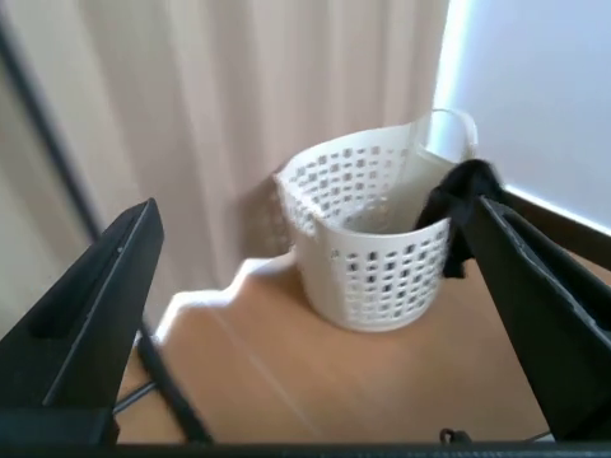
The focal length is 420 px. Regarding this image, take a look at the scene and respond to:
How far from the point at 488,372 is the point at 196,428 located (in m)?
0.579

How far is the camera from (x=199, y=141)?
0.772 metres

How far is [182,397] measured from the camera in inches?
31.76

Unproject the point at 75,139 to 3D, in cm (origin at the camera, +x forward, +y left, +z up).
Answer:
(63.7, 36.1, 14.1)

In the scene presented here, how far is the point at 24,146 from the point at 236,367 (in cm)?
57.2

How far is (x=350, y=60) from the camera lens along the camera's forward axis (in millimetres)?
938

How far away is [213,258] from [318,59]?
492 mm

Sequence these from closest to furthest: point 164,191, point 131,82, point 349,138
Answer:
point 131,82 < point 164,191 < point 349,138

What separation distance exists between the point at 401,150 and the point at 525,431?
0.623 meters

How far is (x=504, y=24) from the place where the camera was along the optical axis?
3.236ft

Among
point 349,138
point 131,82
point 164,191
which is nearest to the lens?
point 131,82

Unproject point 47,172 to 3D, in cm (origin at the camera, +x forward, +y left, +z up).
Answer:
(63.6, 40.5, 8.9)

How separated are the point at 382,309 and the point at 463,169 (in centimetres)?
31.8

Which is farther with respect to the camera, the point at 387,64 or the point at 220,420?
the point at 387,64

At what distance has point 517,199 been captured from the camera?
1152 millimetres

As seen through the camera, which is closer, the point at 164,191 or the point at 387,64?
the point at 164,191

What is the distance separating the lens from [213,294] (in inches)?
40.24

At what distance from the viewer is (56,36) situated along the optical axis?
1.900ft

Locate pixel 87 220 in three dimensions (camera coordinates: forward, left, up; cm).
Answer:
(49.7, 26.7, 1.0)

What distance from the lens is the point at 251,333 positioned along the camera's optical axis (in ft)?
3.111

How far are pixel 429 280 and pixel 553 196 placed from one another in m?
0.480

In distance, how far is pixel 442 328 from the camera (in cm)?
93.4

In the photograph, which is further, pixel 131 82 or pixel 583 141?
pixel 583 141
